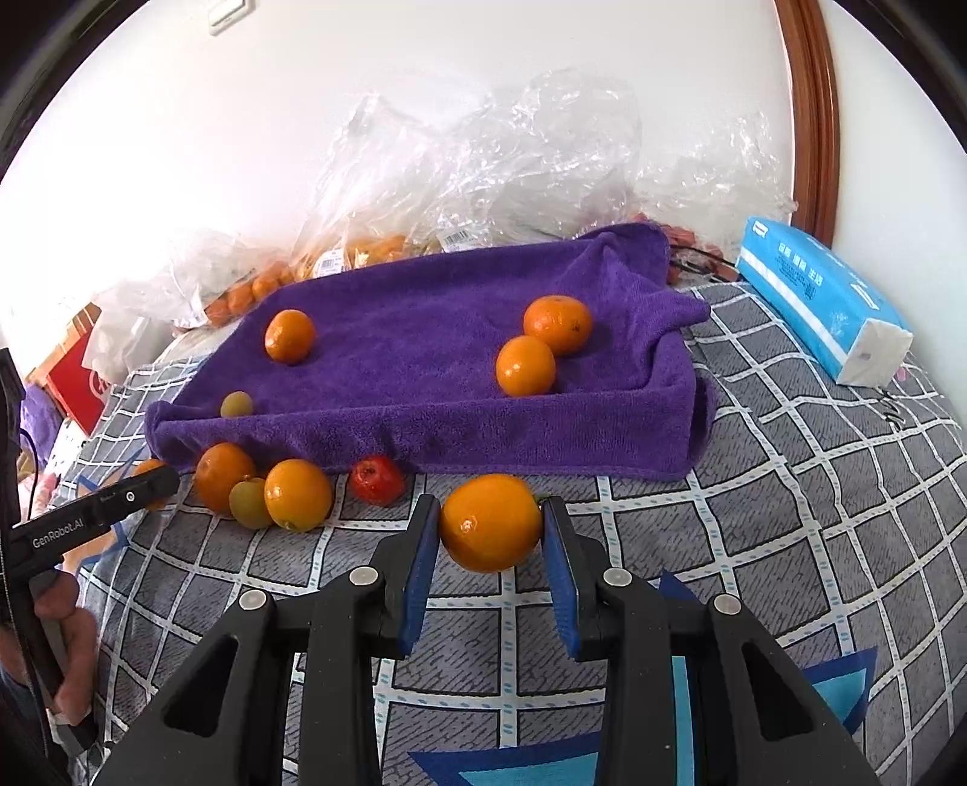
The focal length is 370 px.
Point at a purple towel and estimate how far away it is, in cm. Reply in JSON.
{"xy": [397, 372], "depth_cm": 23.3}
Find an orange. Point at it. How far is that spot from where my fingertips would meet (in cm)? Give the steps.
Where the fingertips would meet: pixel (493, 515), depth ≈ 12.9 cm
Orange: pixel (491, 517), depth ≈ 10.6 cm
Forward = object depth - fingertip depth = 10.6 - 12.9 = -2.3 cm
Right of the fingertips ≈ -0.1 cm
Down from the fingertips ≈ -0.6 cm
Distance = √(forward² + right² + down²) = √((-2.3)² + (-0.1)² + (-0.6)²) = 2.4 cm
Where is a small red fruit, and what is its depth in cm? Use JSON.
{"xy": [378, 481], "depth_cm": 15.6}
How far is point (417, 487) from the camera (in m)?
0.171
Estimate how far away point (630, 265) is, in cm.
27.8
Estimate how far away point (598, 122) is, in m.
0.220
